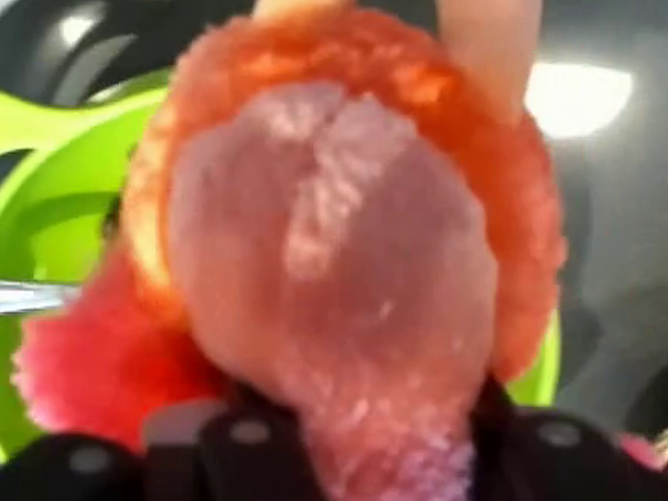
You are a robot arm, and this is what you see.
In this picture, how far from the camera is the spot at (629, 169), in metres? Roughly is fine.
0.43m
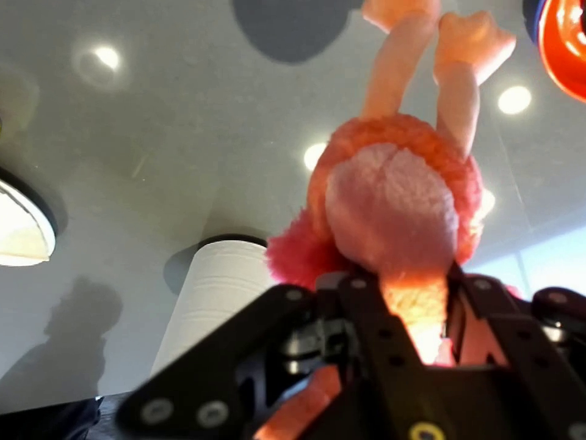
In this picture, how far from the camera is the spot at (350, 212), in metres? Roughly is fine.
0.15m
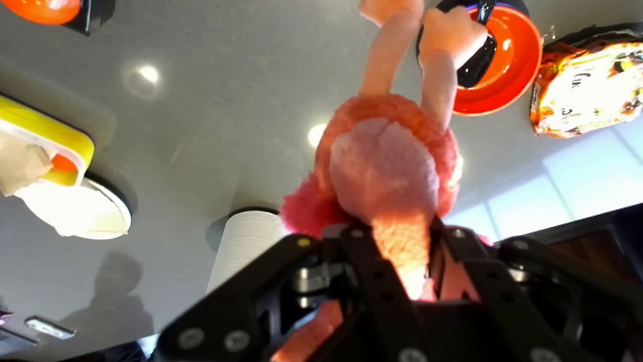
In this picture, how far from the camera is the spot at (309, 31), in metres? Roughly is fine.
0.50m
